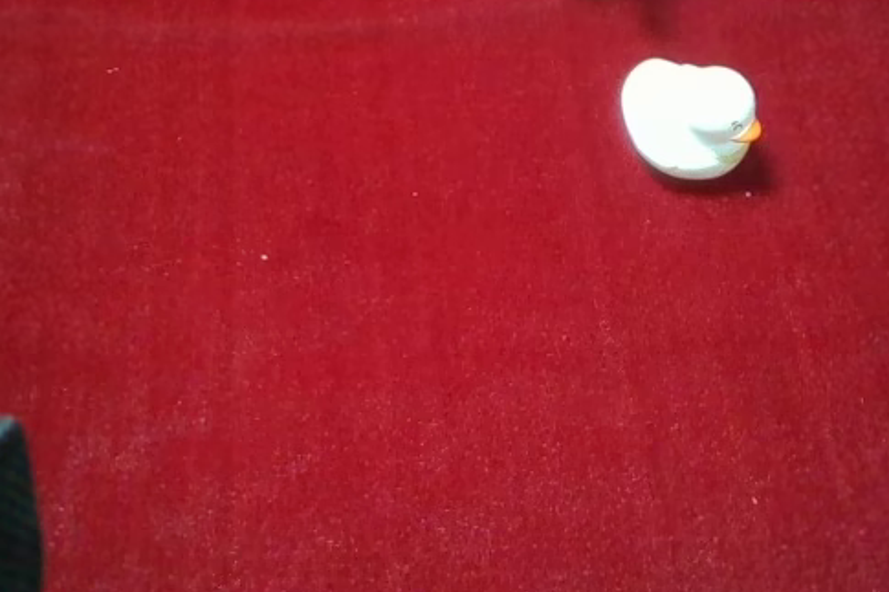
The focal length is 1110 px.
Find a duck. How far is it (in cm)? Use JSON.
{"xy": [690, 114], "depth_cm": 39.9}
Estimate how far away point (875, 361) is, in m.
0.39
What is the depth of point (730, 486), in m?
0.36
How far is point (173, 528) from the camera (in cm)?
35.8
